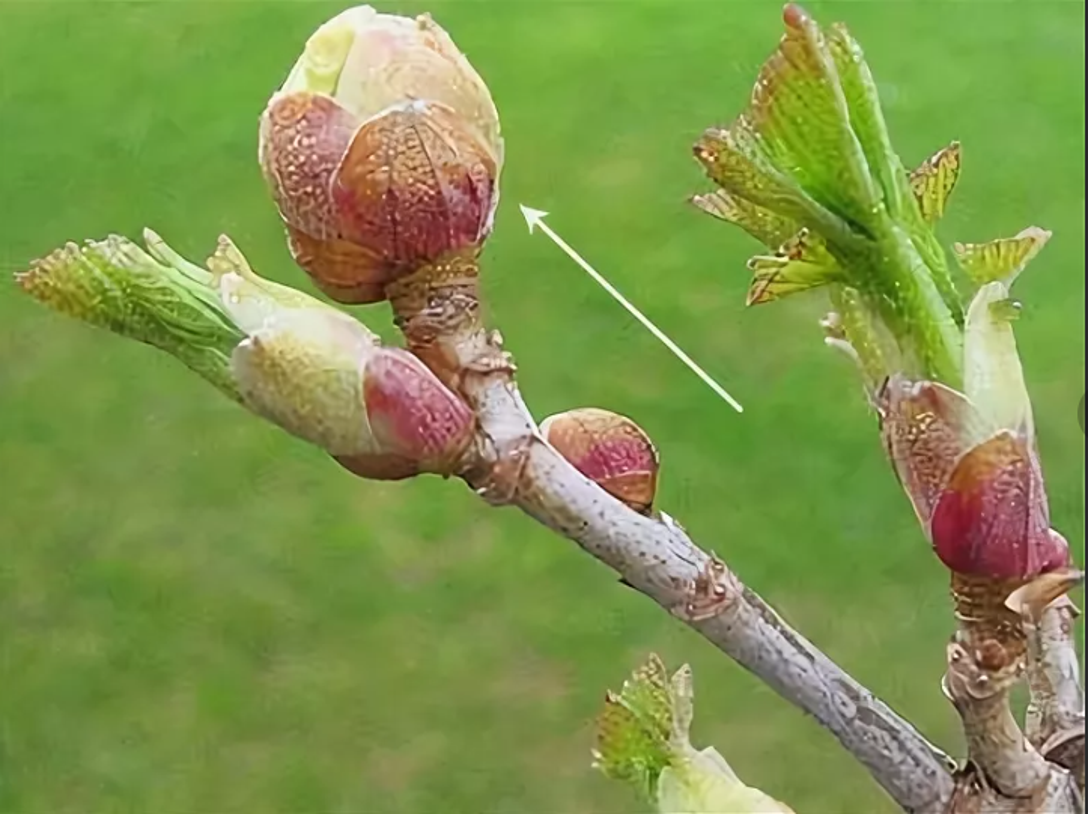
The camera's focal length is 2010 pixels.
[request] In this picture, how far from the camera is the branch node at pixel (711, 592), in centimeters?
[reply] 8.8
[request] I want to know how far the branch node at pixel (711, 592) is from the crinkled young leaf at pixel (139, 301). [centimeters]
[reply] 2.8
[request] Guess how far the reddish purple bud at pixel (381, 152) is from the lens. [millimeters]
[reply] 83
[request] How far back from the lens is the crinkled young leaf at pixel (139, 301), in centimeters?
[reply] 8.3
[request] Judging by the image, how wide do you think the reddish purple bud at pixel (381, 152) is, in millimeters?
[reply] 10
